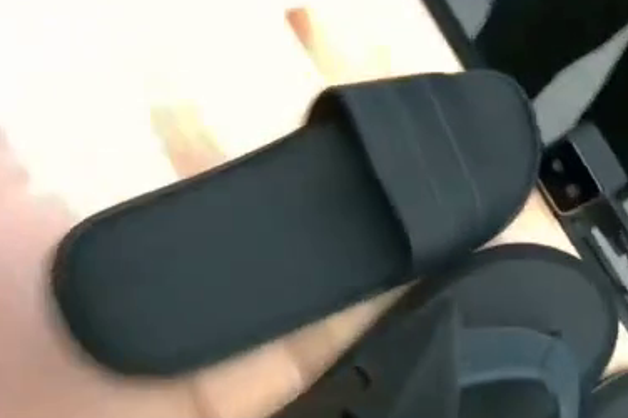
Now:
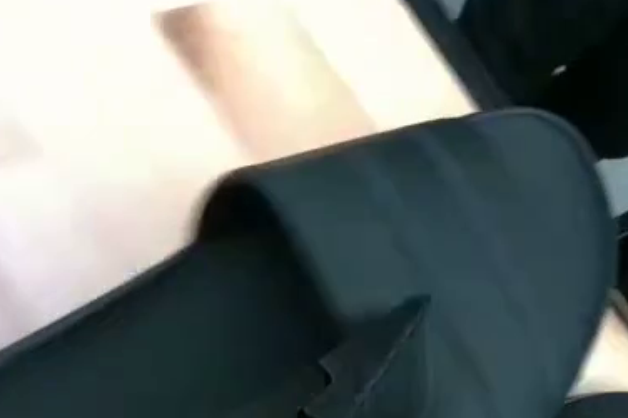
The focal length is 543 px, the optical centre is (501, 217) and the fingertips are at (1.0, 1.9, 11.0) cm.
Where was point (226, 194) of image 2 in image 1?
[323, 101]
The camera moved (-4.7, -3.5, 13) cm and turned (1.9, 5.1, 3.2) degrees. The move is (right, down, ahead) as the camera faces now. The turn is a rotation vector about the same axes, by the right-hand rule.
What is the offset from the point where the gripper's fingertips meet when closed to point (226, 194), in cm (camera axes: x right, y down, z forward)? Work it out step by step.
Match in image 1: (323, 101)
Lens distortion: small
Corrected for the turn = (323, 101) rotated by (-1.9, -5.1, -3.2) degrees = (263, 128)
Shift in y = 128 - 194 = -66 px
Pixels from centre = 128 - 217 = -89 px
Depth = (focal length * move down - pixels from centre * move ahead) / shift = (543 * (-3.5) - (-89) * 13) / (-66) = (-1900.5 - (-1157)) / (-66) = -743.5 / (-66) = 11.3 cm
Right of the camera = (x - centre x) * depth / focal length = (226 - 501) * 11.3 / 543 = -5.7 cm
Down from the camera = (y - centre y) * depth / focal length = (194 - 217) * 11.3 / 543 = -0.5 cm
From the fingertips = (right, down, depth) - fingertips = (-5.7, -0.5, 11.3) - (1.0, 1.9, 11.0) = (-6.7, -2.4, 0.3) cm
Is that point where the fingertips would close? no
